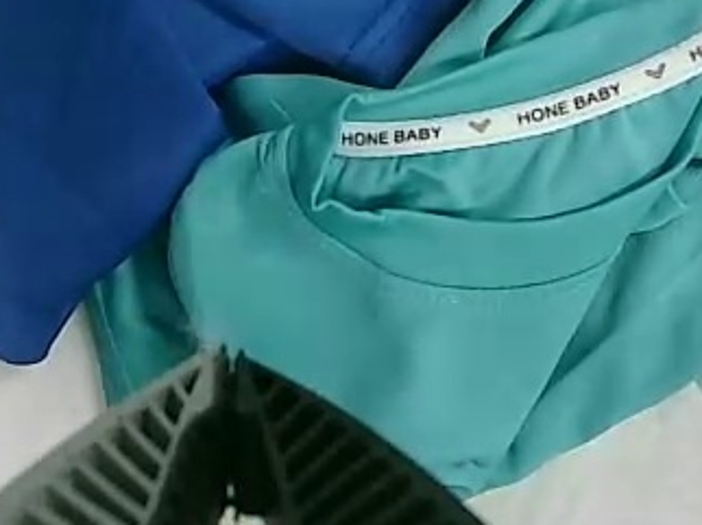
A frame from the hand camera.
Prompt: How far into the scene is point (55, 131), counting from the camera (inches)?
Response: approximately 11.7in

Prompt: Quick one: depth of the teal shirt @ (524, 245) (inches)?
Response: approximately 10.5in

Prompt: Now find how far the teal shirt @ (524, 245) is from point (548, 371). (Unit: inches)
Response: approximately 1.5in

